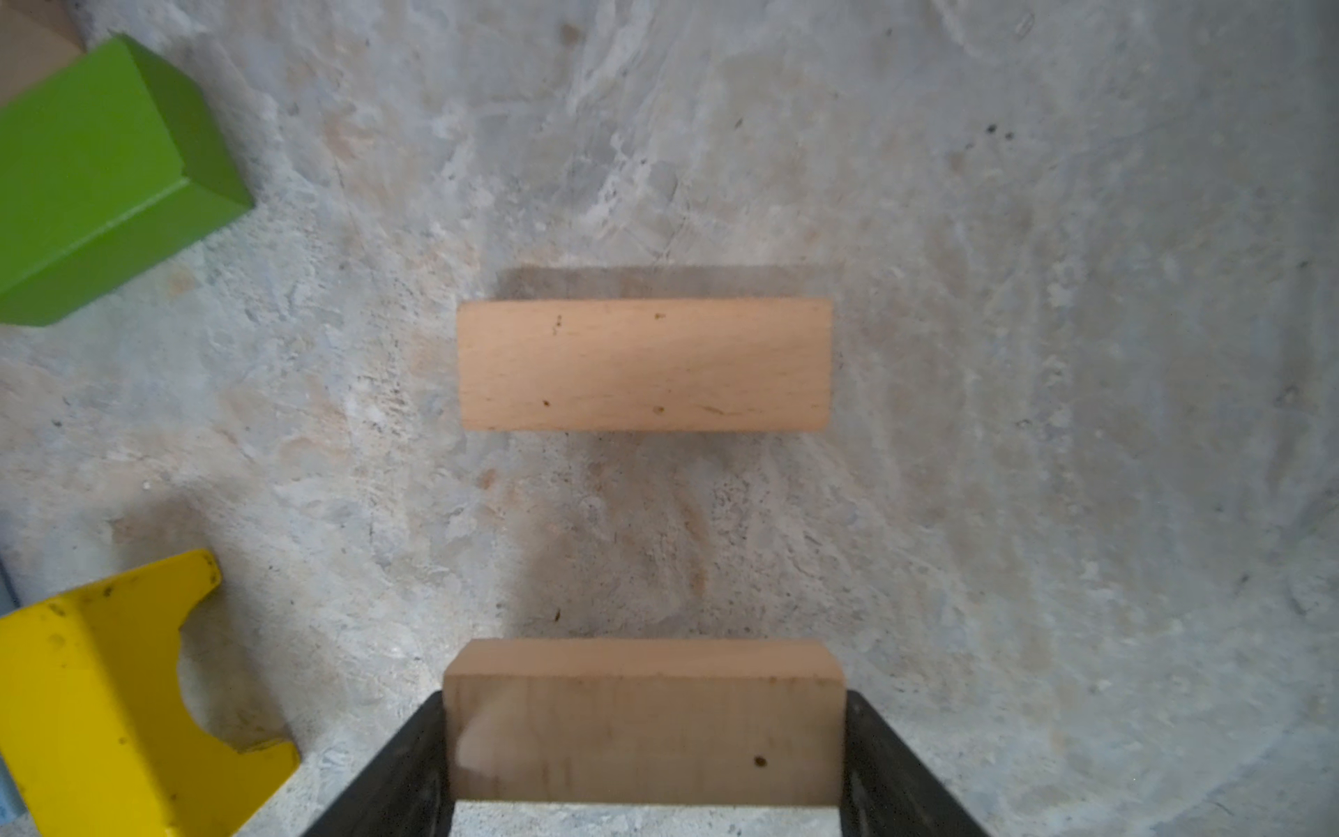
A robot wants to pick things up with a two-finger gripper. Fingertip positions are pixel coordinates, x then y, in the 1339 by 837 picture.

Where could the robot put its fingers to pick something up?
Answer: [[643, 257], [646, 476]]

